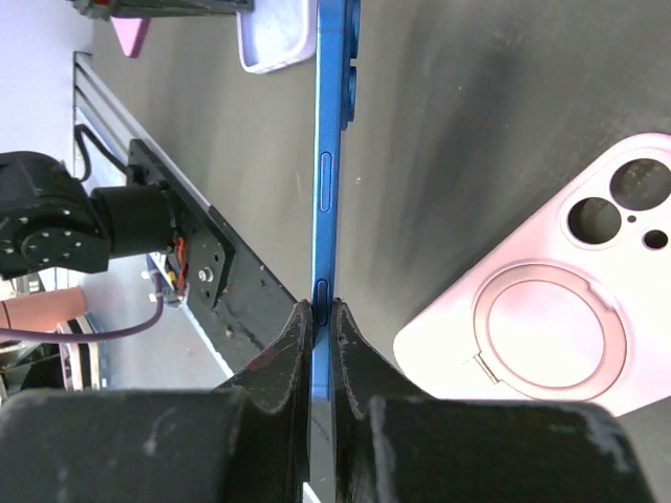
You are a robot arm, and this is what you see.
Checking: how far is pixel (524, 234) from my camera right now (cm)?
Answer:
15.9
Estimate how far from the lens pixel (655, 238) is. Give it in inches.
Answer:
5.2
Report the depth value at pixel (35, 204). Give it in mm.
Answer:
275
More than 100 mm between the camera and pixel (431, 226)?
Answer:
yes
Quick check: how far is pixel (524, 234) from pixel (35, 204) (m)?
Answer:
0.302
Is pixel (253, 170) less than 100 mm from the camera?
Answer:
no
